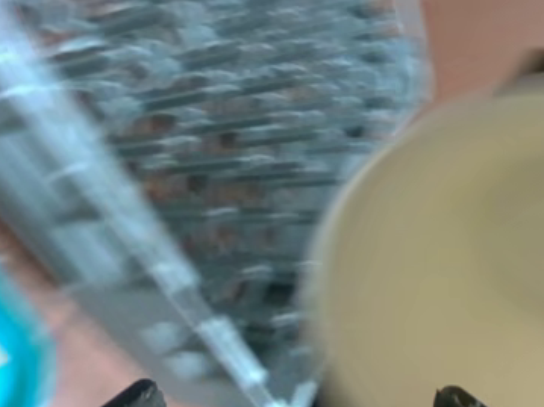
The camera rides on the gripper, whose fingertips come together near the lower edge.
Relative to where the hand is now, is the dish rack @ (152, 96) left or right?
Left.
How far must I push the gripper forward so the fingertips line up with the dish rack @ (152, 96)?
Roughly 0.290 m.
